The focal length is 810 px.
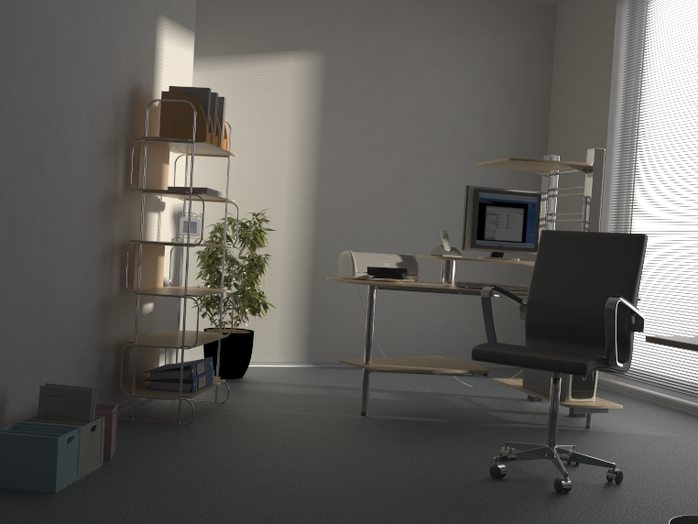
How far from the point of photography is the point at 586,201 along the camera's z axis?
4.67 metres

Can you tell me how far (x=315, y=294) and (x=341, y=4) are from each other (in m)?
2.16

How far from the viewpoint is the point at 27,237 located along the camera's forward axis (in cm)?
322

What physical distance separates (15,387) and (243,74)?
3.27 meters

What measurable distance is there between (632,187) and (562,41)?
1448mm

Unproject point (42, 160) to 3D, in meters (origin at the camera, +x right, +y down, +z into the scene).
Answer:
(-1.22, -0.40, 3.31)

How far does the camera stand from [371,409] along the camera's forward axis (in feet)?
15.0

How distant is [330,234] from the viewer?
6.11 metres

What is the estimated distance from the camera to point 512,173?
21.6 ft

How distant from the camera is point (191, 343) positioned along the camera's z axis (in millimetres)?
4097

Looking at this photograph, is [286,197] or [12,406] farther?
[286,197]

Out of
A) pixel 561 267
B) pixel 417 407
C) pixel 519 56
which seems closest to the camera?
pixel 561 267

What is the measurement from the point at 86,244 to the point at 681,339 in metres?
2.66

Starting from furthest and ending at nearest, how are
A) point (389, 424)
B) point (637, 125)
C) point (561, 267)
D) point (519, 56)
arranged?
1. point (519, 56)
2. point (637, 125)
3. point (389, 424)
4. point (561, 267)

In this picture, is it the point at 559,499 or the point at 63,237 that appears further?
the point at 63,237

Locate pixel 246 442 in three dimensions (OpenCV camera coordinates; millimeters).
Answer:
(-461, 818, 3677)

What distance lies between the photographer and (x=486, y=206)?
4.72 meters

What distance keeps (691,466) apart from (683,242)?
2.13m

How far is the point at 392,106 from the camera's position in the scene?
20.4ft

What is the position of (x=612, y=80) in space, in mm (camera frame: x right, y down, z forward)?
(1930, -1332, 5911)

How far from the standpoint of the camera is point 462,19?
6387 millimetres

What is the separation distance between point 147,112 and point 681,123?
3.54 meters

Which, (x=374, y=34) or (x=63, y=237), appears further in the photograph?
(x=374, y=34)
